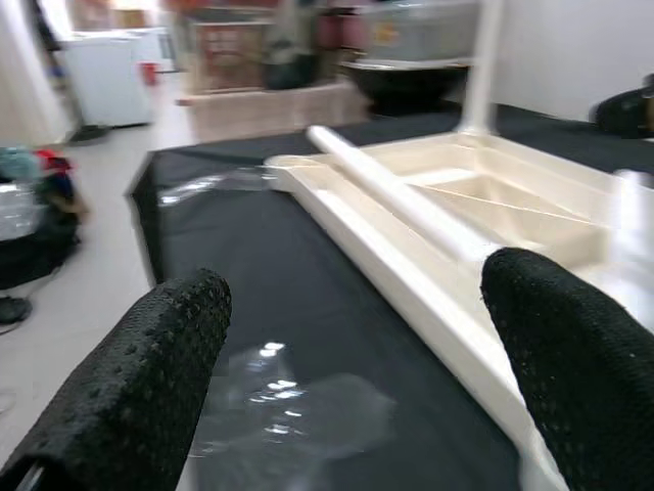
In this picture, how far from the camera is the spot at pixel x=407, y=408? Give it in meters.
Roughly 0.273 meters.
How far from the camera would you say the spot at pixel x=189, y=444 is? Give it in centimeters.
Roughly 7.7 centimeters.
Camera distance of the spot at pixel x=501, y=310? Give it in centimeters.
Roughly 9.1 centimeters.
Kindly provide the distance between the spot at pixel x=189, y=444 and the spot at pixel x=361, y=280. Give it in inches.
Roughly 12.8 inches.
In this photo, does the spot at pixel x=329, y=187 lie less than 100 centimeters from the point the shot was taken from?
Yes.
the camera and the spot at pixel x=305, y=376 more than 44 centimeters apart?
No.
